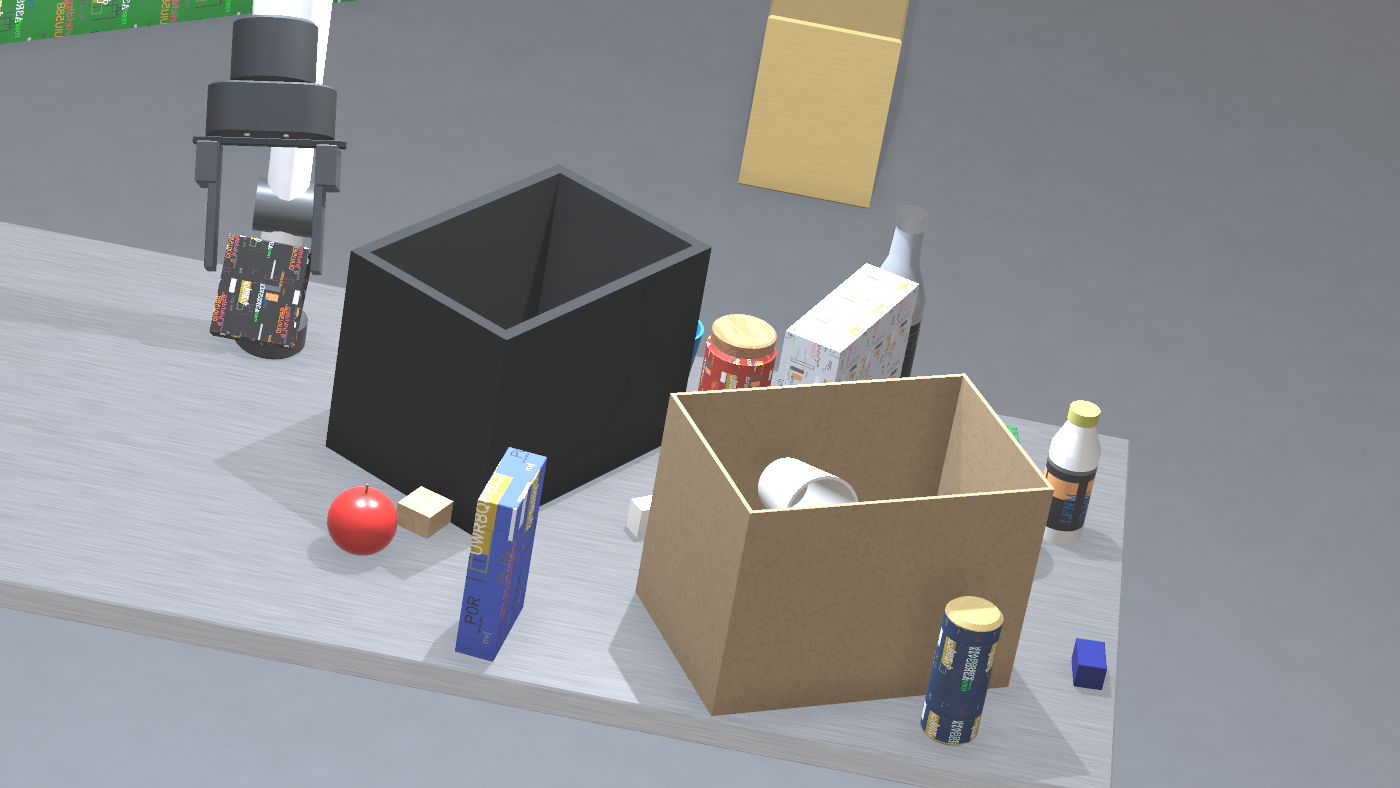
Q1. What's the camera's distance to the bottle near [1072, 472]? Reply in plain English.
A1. Around 4.14 m.

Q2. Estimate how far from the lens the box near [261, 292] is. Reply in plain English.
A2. The depth is 3.64 m.

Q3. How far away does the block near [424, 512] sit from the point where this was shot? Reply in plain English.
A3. The depth is 4.01 m.

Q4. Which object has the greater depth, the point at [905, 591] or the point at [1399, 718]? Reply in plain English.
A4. Probably the point at [1399, 718].

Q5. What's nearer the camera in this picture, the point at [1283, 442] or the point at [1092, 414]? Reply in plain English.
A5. The point at [1092, 414] is the nearer one.

